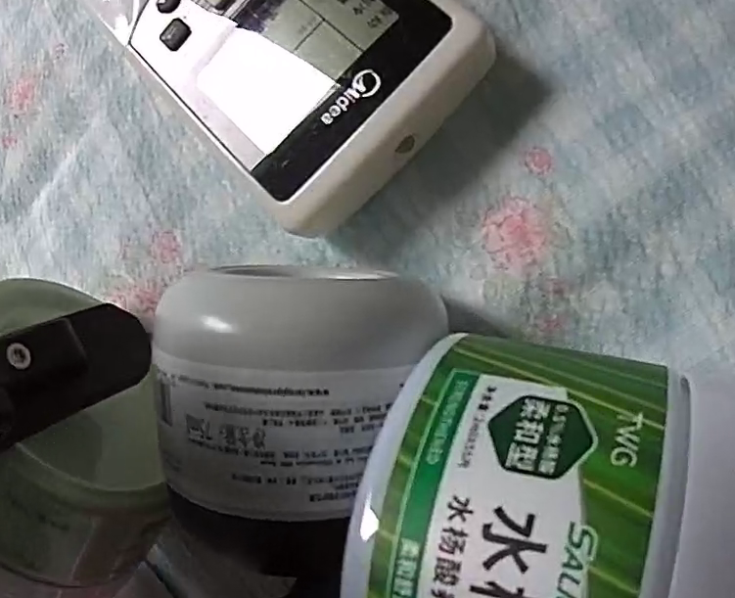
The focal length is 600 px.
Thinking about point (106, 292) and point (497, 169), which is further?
point (106, 292)

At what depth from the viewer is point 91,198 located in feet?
0.821

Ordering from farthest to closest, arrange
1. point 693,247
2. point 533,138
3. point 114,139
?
point 114,139, point 533,138, point 693,247

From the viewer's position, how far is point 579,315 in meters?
0.186

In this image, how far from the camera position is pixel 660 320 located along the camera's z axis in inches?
6.91

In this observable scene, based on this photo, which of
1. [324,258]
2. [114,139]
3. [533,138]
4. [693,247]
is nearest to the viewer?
[693,247]

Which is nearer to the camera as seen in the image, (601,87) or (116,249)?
(601,87)

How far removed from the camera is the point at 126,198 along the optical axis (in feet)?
0.797

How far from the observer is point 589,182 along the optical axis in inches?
7.25

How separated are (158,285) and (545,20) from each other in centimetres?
17.6

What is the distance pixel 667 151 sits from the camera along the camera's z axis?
0.570 ft

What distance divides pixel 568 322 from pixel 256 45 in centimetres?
14.4

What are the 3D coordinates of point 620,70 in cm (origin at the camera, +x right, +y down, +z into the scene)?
(7.9, -8.0, 18.0)

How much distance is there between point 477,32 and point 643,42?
0.189 ft

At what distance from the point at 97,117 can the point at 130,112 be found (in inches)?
0.89

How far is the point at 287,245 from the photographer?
22.1cm

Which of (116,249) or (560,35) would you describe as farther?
(116,249)

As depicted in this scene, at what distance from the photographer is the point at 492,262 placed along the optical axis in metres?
0.197

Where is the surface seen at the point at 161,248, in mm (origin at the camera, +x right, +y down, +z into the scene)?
(-85, -22, 237)

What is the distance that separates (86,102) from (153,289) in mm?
100

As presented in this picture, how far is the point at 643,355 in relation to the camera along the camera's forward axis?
17.7 cm

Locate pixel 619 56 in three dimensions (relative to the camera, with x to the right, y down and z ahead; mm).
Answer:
(79, -85, 180)

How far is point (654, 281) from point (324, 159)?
112 millimetres
